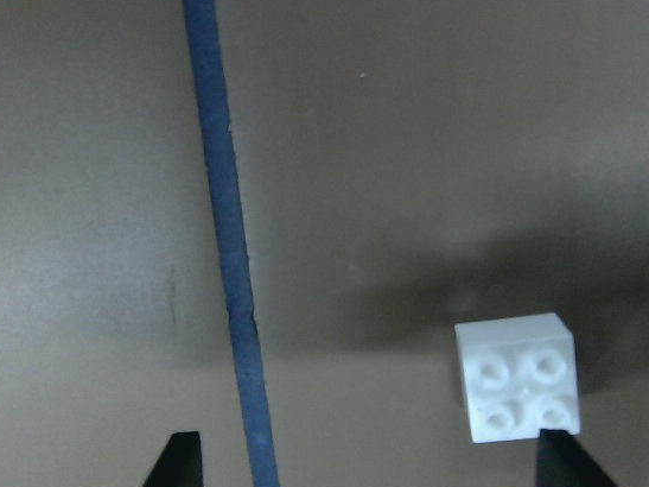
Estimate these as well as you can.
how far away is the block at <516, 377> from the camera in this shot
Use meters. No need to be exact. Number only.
0.16
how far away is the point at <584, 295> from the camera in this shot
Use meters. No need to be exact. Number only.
0.18
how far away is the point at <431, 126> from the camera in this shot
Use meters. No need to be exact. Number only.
0.17
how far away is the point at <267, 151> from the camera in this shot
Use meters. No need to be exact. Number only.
0.18
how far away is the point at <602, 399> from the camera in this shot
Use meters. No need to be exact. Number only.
0.18
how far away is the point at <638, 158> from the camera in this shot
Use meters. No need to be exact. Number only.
0.16
